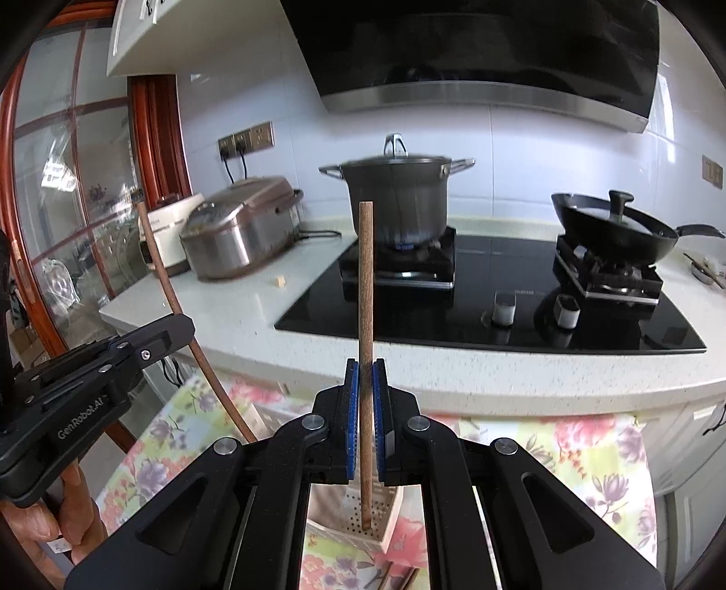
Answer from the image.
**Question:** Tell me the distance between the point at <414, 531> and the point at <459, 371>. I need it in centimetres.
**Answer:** They're about 20cm apart.

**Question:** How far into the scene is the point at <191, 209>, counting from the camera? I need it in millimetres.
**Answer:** About 721mm from the camera.

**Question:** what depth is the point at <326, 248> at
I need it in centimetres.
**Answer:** 75cm, roughly.

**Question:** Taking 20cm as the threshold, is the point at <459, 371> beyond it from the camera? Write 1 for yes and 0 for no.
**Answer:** 1

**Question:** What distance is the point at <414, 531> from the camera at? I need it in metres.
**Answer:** I'd estimate 0.23m.

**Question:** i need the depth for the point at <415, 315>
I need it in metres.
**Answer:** Somewhere near 0.42m.

